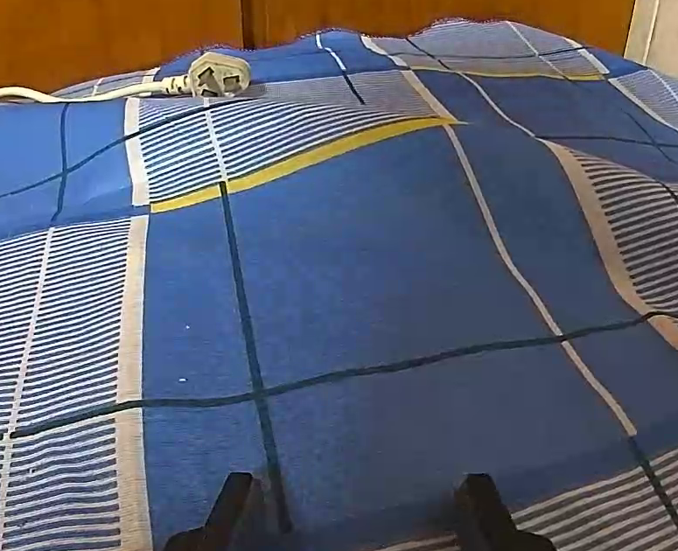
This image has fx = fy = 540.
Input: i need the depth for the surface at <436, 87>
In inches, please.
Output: 12.8 in
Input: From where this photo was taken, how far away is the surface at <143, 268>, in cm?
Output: 18.5 cm
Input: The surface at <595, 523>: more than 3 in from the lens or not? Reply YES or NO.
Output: YES
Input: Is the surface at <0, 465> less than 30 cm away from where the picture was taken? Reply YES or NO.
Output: YES
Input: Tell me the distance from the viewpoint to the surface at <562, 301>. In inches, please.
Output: 6.8 in
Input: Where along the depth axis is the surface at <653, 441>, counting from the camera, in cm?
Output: 12.6 cm
